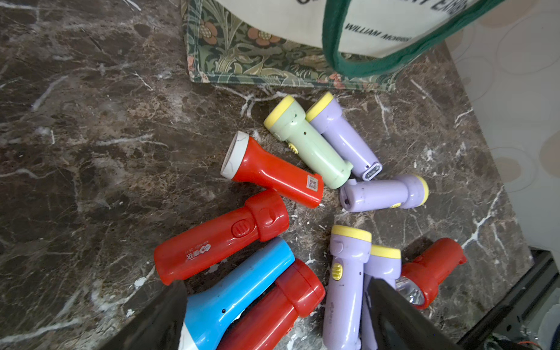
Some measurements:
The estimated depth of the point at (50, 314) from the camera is 15.5 centimeters.
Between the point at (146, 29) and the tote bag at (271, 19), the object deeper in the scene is the point at (146, 29).
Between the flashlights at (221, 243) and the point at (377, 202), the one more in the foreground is the flashlights at (221, 243).
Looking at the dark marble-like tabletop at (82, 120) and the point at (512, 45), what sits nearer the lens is the dark marble-like tabletop at (82, 120).
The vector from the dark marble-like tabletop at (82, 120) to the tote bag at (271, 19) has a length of 19.6 centimeters.
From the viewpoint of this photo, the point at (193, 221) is 20.8 centimeters away.
